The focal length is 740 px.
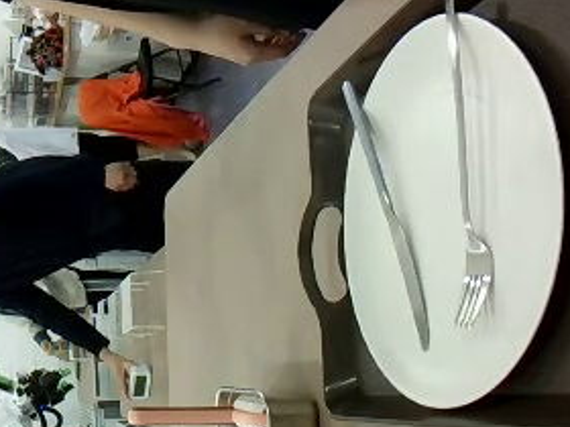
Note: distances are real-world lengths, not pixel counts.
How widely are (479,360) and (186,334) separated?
2.668 feet

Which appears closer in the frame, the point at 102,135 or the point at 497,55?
the point at 497,55

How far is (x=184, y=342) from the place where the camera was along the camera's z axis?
1213 millimetres

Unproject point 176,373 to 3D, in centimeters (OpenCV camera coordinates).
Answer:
(-19.1, 28.1, 127.1)

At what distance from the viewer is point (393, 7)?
589 mm

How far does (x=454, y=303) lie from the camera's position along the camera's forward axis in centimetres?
47.9

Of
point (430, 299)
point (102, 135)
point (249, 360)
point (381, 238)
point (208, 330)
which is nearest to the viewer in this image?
point (430, 299)

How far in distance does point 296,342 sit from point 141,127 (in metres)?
3.454

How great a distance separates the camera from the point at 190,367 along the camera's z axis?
117.2 centimetres

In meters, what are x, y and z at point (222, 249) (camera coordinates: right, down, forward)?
(-0.086, 0.049, 1.026)

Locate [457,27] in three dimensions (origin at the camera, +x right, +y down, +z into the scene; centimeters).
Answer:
(11.3, -12.2, 46.5)

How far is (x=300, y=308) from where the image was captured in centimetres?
76.0

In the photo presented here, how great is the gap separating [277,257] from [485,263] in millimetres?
402

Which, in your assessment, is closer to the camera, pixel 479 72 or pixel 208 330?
pixel 479 72

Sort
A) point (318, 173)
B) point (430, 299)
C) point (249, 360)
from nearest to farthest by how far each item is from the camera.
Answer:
point (430, 299) < point (318, 173) < point (249, 360)

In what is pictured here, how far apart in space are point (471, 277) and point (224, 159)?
61.8 centimetres

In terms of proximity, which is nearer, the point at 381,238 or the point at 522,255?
the point at 522,255

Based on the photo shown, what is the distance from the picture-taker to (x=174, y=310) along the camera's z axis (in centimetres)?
128.1

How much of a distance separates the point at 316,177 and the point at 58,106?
405.5 centimetres

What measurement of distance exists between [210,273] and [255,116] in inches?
10.61

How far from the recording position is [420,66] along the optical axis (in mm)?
511

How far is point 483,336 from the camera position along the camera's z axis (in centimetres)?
44.2

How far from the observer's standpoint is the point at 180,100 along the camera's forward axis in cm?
427.7
